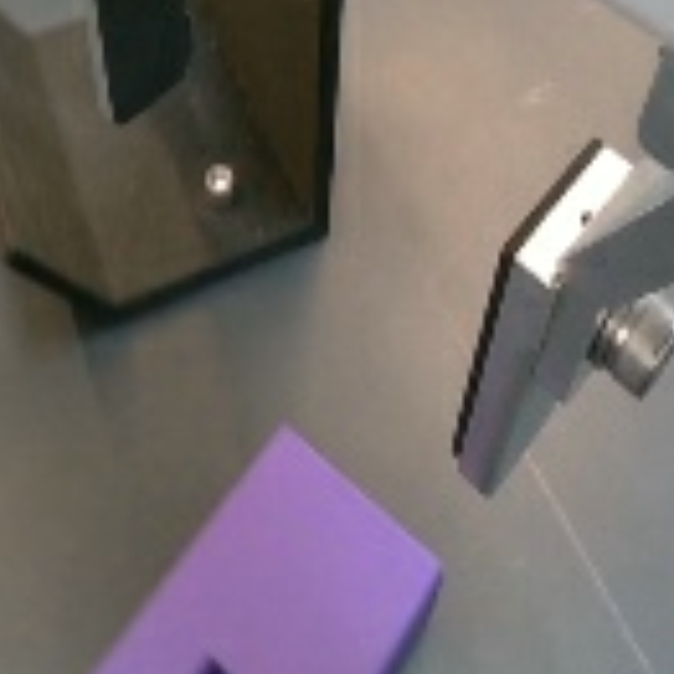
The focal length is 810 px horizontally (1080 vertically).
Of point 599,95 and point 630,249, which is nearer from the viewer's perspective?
point 630,249

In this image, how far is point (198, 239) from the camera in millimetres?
267

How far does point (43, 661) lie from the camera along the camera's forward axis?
7.85 inches

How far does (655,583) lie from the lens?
8.84 inches

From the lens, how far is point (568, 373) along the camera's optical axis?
0.399 feet

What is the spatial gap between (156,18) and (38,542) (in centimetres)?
11.7

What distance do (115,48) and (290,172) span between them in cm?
12.9

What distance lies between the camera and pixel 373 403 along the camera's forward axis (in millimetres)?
247

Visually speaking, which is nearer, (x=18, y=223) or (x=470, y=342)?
(x=18, y=223)

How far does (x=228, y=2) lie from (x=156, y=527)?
0.154 metres

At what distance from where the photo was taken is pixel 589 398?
254 millimetres

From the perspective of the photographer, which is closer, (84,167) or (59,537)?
(59,537)

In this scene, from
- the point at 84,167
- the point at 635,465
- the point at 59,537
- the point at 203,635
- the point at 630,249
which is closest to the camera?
the point at 630,249

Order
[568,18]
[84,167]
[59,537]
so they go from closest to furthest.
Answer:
1. [59,537]
2. [84,167]
3. [568,18]

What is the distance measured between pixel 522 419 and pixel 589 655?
10.2 cm

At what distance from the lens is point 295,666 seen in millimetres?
184

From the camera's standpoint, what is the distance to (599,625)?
21.7 cm

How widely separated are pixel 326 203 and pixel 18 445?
11.5 cm

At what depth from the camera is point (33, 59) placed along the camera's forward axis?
12.07 inches

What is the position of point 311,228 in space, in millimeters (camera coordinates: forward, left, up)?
(274, 9, 27)

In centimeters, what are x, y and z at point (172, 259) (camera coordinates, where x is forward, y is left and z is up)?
(26.2, 5.4, 1.9)

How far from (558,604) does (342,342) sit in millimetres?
88

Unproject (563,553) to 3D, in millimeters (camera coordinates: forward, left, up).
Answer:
(227, -62, -45)
